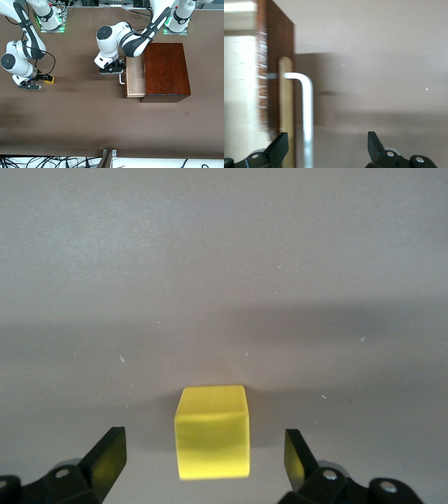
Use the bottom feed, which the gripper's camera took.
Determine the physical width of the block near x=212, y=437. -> 4.9 centimeters
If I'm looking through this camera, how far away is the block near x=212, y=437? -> 18.1 centimeters
